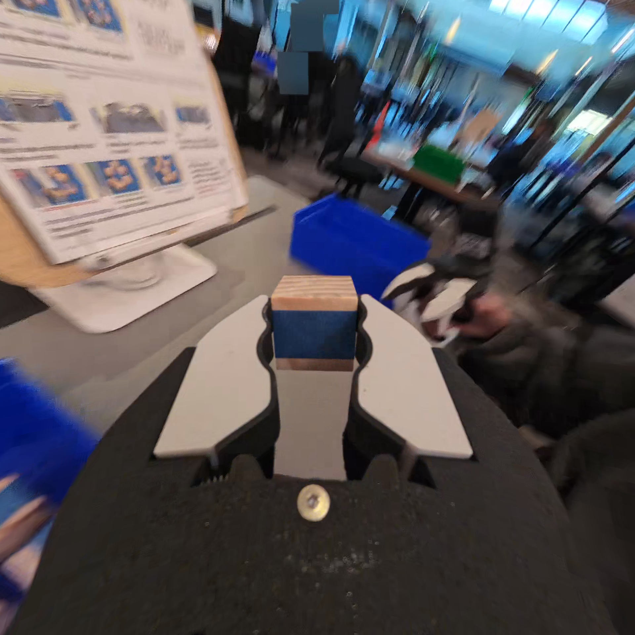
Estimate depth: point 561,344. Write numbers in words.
forty-four centimetres
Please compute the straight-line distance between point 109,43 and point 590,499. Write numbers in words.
seventy-five centimetres
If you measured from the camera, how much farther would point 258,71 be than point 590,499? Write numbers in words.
two hundred forty-one centimetres
